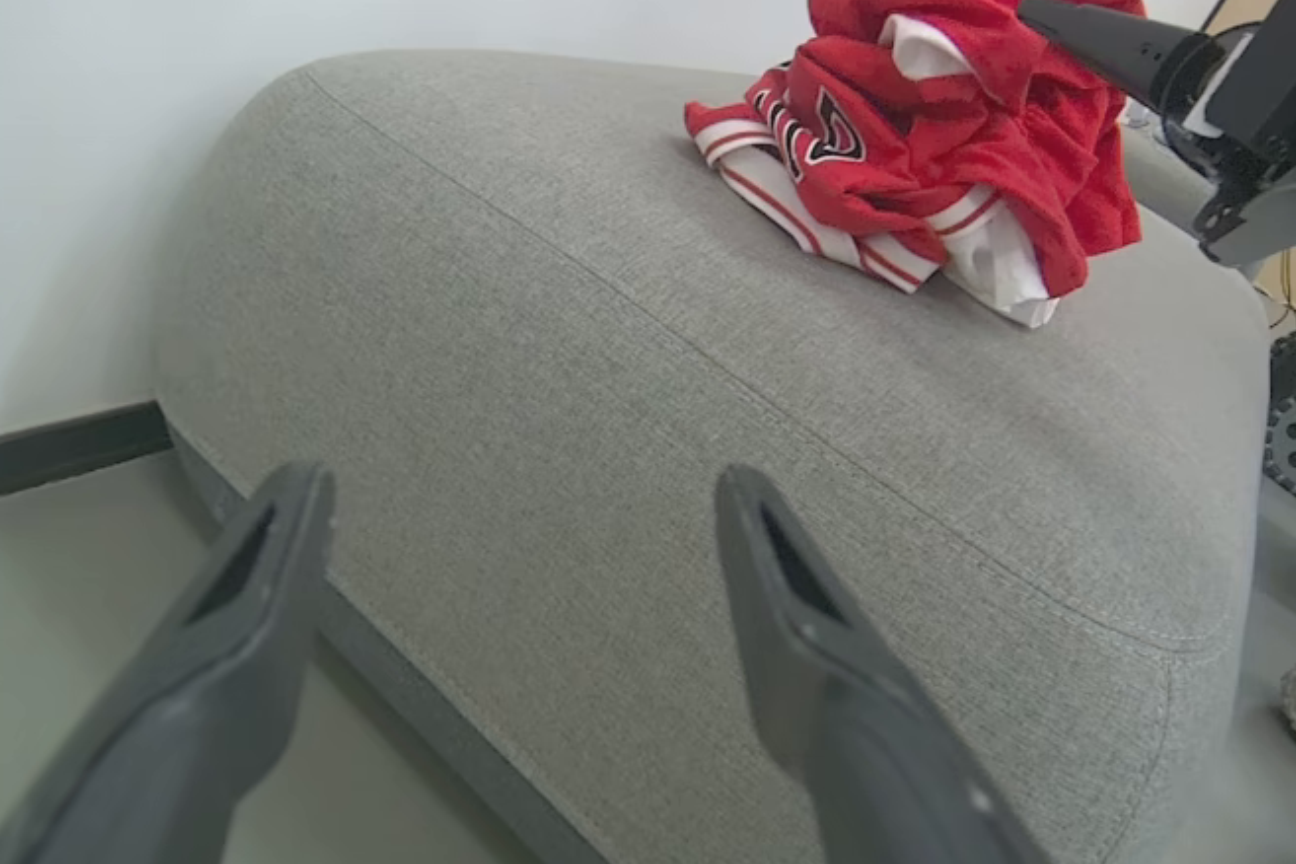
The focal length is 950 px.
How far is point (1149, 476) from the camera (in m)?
0.396
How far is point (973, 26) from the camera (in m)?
0.423
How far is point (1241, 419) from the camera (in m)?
0.515
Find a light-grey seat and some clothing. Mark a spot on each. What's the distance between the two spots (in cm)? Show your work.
Light-grey seat: at (667, 360), depth ~ 38.5 cm
Clothing: at (924, 133), depth ~ 42.2 cm
Gap across the image ~ 16.0 cm
Depth gap = 42.2 - 38.5 = 3.7 cm
Straight-line distance = sqrt(gap across the image**2 + depth gap**2) = sqrt(16.0**2 + 3.7**2) = 16.4 cm
